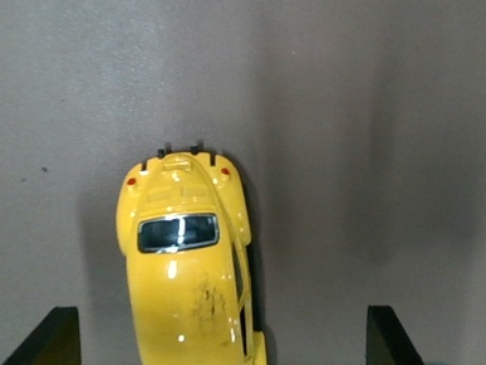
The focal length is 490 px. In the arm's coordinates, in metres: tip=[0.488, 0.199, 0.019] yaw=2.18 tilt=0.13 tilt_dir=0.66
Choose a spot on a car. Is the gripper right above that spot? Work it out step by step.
Car: at (185, 277)
Going straight down, the gripper lands at: (224, 315)
Offset right in the image ≈ -0.009 m
Offset up in the image ≈ 0.023 m
Image right, in the arm's axes = (cos(yaw), sin(yaw)) = (cos(2.18), sin(2.18)) = (-0.572, 0.820)
Image up, in the arm's axes = (-sin(yaw), cos(yaw)) = (-0.820, -0.572)
Move = offset right × image right + offset up × image up = -0.009 × (-0.572, 0.820) + 0.023 × (-0.820, -0.572) = (-0.014, -0.021) m
Goal = tip + move = (0.488, 0.199) + (-0.014, -0.021) = (0.474, 0.178) m
Distance to move = √((-0.014)² + (-0.021)²) = 0.025 m
Lined up (within 0.02 m)? 0.025 ≥ 0.02, so no
